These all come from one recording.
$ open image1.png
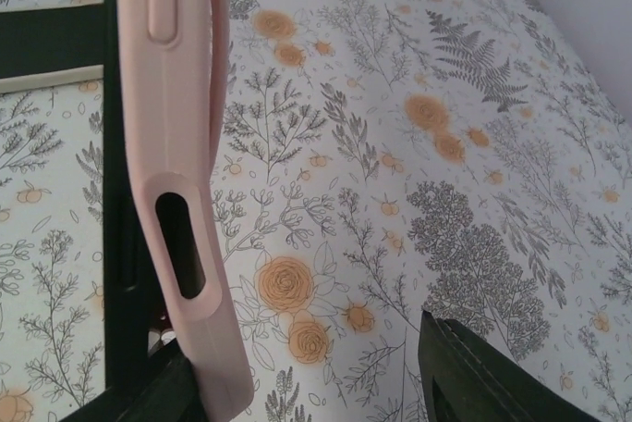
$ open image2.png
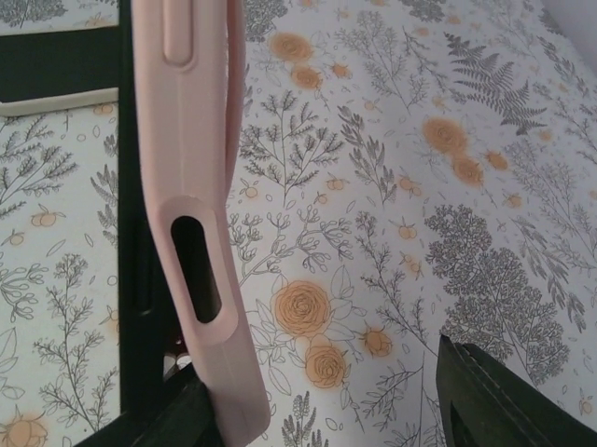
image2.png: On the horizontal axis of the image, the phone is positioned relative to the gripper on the left.
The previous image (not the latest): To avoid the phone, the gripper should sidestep right.
